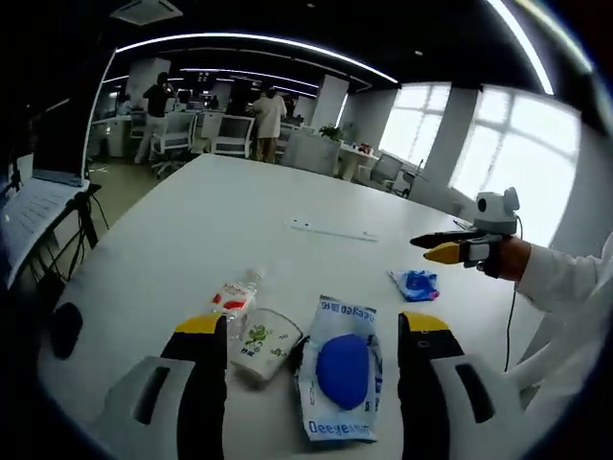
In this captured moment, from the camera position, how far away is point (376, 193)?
1.149 metres

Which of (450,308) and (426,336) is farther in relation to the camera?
(450,308)

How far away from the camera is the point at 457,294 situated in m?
0.473

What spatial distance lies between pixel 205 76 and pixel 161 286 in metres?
3.552

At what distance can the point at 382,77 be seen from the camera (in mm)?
3541

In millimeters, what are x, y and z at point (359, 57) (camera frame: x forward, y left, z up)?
(3040, -984, 3609)

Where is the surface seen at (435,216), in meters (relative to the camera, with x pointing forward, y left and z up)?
(1.173, -0.817, 0.079)

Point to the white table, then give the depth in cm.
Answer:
(239, 216), 51.5 cm

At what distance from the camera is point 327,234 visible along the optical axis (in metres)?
0.564

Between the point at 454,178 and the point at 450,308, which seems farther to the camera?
the point at 454,178

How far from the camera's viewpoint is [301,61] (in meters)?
4.039

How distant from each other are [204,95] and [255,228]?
359.6 cm

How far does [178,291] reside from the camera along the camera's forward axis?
266 mm

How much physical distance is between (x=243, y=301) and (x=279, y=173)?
76.3 centimetres

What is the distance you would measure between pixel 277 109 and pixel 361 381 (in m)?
2.794

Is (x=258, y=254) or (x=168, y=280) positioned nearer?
(x=168, y=280)

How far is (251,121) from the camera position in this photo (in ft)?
6.855

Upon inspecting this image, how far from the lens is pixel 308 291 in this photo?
1.192 ft
